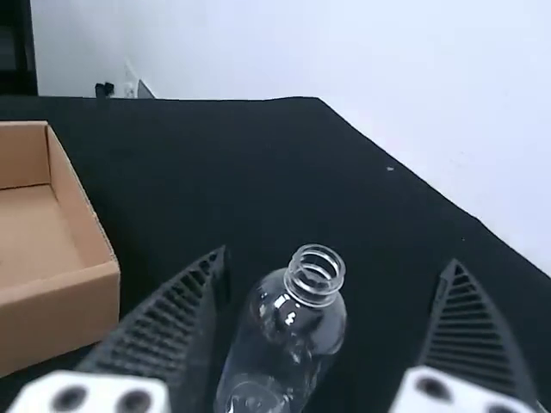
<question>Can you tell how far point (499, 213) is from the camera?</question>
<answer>0.394 m</answer>
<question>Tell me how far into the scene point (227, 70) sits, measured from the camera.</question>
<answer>0.756 m</answer>
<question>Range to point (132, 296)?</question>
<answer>0.235 m</answer>
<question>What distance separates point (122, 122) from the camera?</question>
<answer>0.385 m</answer>
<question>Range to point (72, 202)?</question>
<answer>0.247 m</answer>
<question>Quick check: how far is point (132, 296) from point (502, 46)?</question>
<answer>0.378 m</answer>
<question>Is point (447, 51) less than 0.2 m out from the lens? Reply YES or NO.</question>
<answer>NO</answer>
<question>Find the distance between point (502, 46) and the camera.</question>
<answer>0.360 m</answer>
